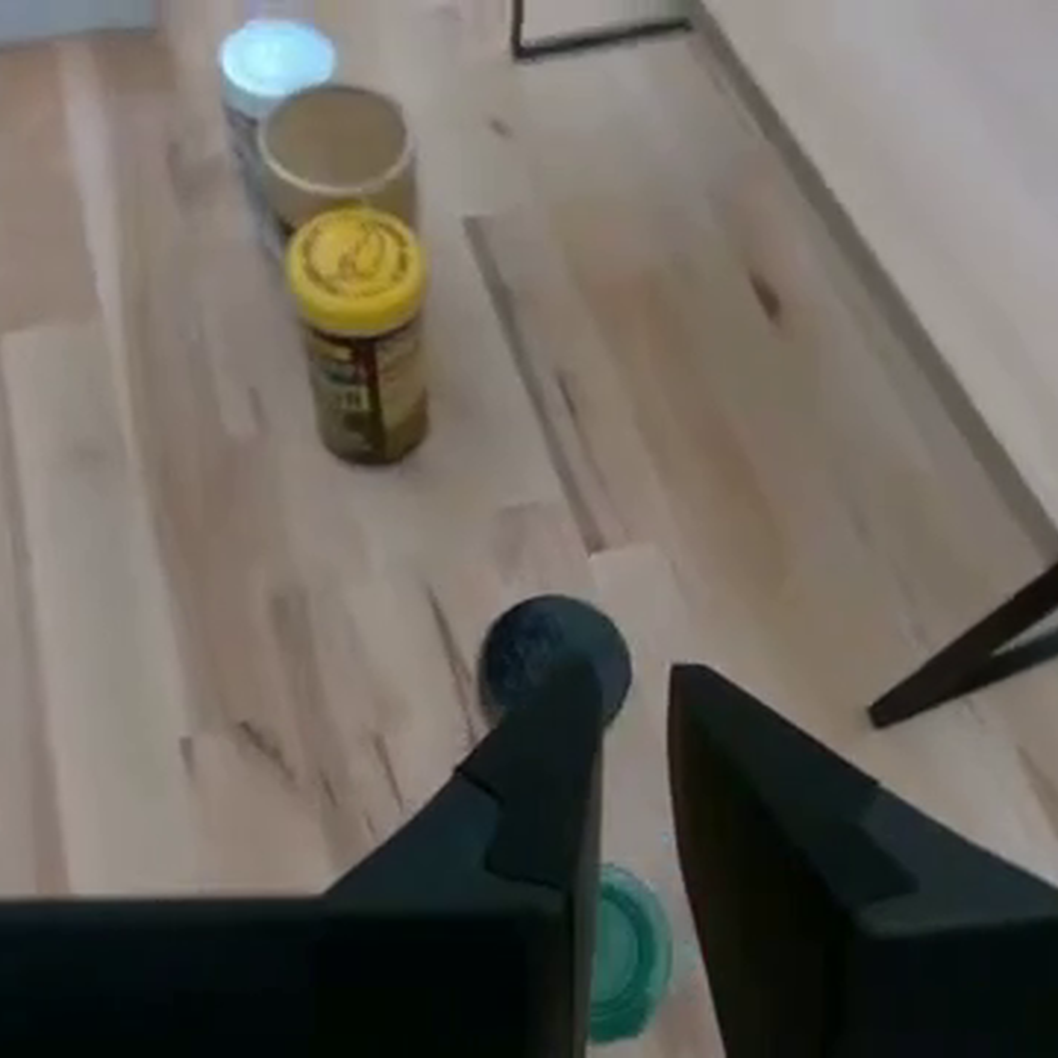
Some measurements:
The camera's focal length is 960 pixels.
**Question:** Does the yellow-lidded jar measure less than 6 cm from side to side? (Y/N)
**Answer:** Y

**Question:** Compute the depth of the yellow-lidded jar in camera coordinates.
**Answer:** 33.0 cm

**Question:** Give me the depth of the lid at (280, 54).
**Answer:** 37.3 cm

